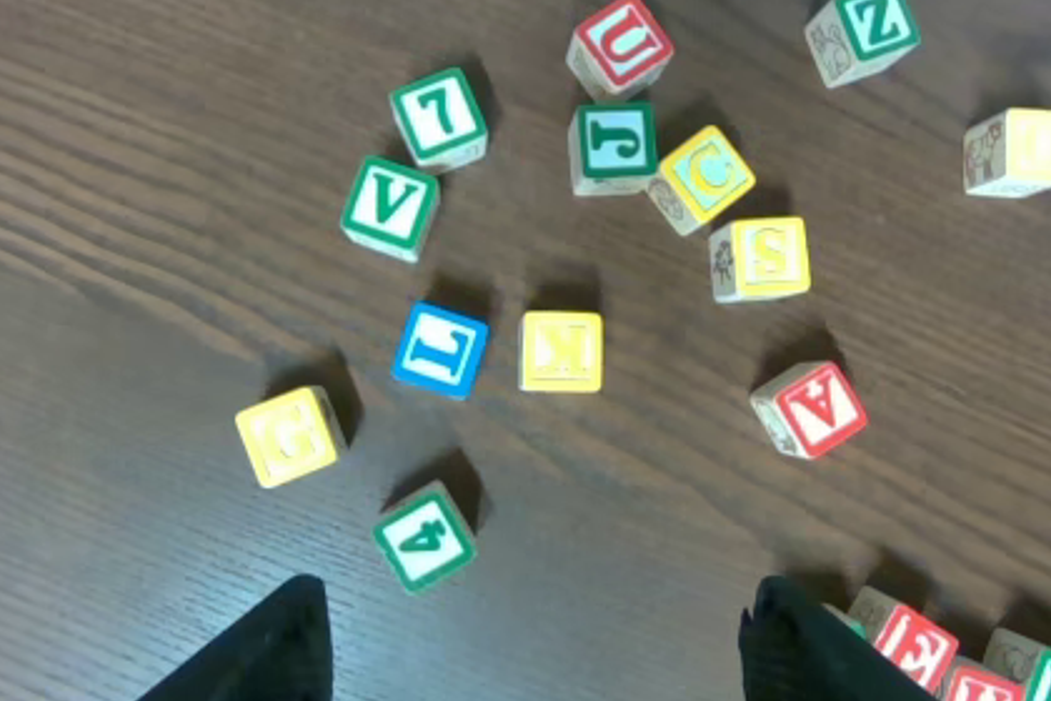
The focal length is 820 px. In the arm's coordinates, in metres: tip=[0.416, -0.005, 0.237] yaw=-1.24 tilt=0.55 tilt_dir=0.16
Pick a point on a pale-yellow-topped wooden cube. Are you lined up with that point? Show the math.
Pale-yellow-topped wooden cube: pixel (1017, 143)
Spot straight below the gripper: (466, 467)
Error right in the image ≈ 0.224 m
Error up in the image ≈ 0.135 m
Image right, in the arm's axes = (cos(yaw), sin(yaw)) = (cos(-1.24), sin(-1.24)) = (0.325, -0.946)
Image up, in the arm's axes = (-sin(yaw), cos(yaw)) = (0.946, 0.325)
Move = error right * image right + error up * image up = 0.224 * (0.325, -0.946) + 0.135 * (0.946, 0.325) = (0.201, -0.168) m
Goal = tip + move = (0.416, -0.005) + (0.201, -0.168) = (0.617, -0.173) m
Distance to move = sqrt(0.201^2 + (-0.168)^2) = 0.262 m
Lined up (within 0.02 m)? 0.262 >= 0.02, so no
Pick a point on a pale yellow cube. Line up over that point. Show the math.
Pale yellow cube: pixel (706, 176)
Spot straight below the gripper: (466, 467)
Error right in the image ≈ 0.092 m
Error up in the image ≈ 0.116 m
Image right, in the arm's axes = (cos(yaw), sin(yaw)) = (cos(-1.24), sin(-1.24)) = (0.325, -0.946)
Image up, in the arm's axes = (-sin(yaw), cos(yaw)) = (0.946, 0.325)
Move = error right * image right + error up * image up = 0.092 * (0.325, -0.946) + 0.116 * (0.946, 0.325) = (0.140, -0.049) m
Goal = tip + move = (0.416, -0.005) + (0.140, -0.049) = (0.556, -0.054) m
Distance to move = sqrt(0.140^2 + (-0.049)^2) = 0.148 m
Lined up already (within 0.02 m)? 0.148 >= 0.02, so no
